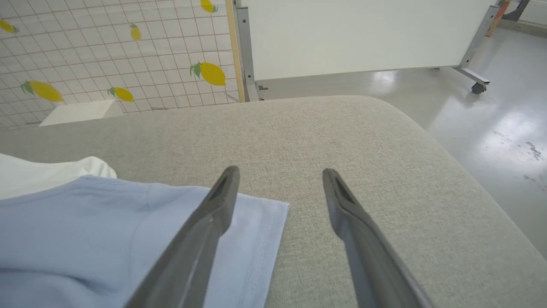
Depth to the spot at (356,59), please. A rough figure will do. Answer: 1.02 m
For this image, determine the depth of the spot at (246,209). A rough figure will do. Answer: 0.19 m
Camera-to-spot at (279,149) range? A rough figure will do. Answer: 0.26 m
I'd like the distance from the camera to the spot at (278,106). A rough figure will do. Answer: 0.34 m
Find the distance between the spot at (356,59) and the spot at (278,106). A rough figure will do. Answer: 0.88 m
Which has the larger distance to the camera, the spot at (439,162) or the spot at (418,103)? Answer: the spot at (418,103)
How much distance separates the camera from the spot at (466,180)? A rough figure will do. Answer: 0.23 m
